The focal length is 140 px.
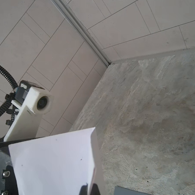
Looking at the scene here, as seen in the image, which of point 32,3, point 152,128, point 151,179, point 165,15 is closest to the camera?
point 151,179

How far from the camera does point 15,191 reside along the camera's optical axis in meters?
0.157

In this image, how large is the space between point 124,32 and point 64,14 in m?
0.296

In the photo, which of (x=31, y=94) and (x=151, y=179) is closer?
(x=31, y=94)

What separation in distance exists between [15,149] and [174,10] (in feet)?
1.753

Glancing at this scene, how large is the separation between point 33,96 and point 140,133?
1.101 ft

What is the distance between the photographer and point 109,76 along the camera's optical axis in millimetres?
734

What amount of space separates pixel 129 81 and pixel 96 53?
30.4cm

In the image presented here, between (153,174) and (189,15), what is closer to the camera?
(153,174)

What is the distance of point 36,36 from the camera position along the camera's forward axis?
2.128 ft

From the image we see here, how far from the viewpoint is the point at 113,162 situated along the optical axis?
432 millimetres

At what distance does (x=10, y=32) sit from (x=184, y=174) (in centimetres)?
73.1

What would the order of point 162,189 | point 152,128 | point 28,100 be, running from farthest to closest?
point 152,128, point 162,189, point 28,100

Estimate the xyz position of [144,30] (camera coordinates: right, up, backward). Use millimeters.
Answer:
(169, 229, -578)

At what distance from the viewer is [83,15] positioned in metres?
0.686

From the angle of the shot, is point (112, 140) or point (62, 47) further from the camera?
point (62, 47)

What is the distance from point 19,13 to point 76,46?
27.3 cm

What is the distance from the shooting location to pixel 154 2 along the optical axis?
18.99 inches

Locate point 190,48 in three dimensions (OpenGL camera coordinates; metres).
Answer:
(0.310, 0.152, -0.531)

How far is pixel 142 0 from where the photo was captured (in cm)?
49.6

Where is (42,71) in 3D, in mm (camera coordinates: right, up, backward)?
(-263, 108, -673)

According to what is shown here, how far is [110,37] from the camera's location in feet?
2.307

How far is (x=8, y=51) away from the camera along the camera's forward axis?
591 millimetres
